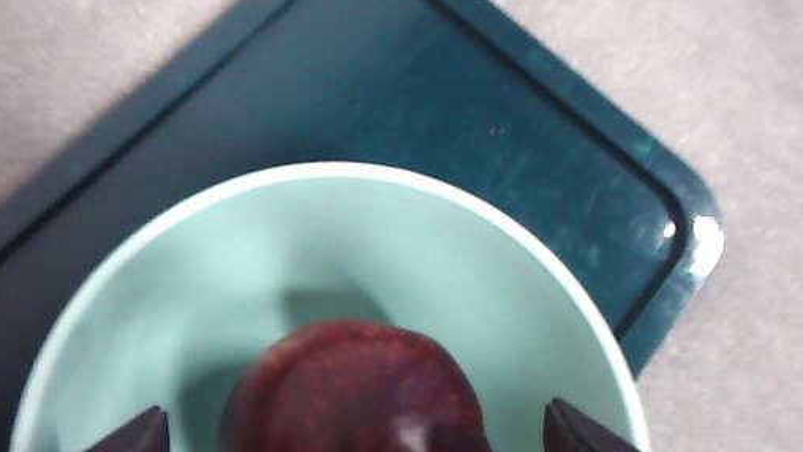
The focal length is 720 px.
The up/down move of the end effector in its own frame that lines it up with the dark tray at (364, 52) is 5 centimeters up.
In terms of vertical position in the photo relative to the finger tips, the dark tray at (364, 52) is further up.
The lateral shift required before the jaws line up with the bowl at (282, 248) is 2 centimeters to the left.
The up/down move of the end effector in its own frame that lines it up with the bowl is 1 centimeter up.
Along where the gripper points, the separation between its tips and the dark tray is 13 centimeters.
